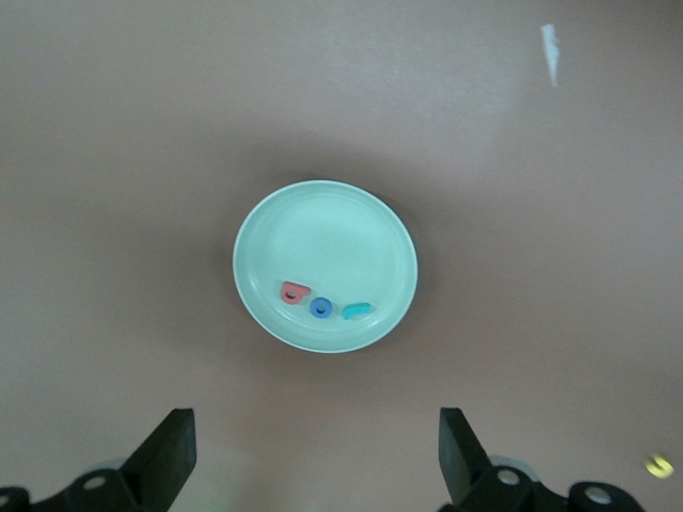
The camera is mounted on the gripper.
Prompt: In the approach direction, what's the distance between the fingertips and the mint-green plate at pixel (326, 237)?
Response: 11.6 in

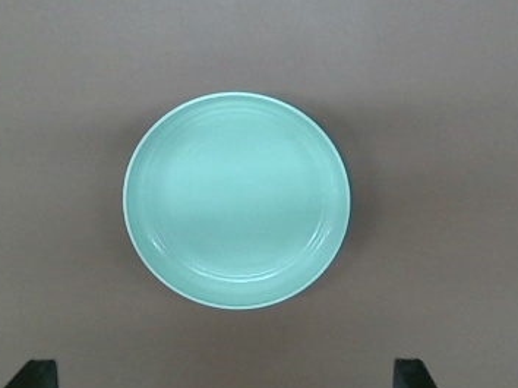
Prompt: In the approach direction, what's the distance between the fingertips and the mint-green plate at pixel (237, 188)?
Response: 13.8 in

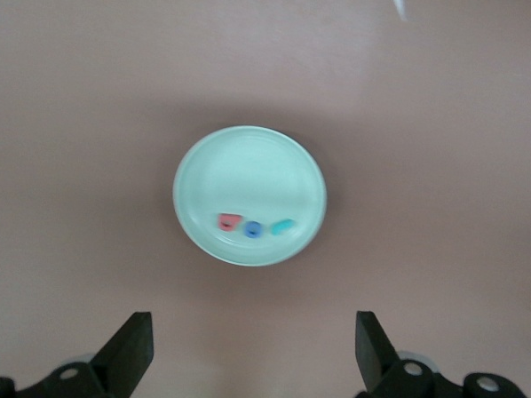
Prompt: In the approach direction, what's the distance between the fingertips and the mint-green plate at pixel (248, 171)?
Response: 12.0 in

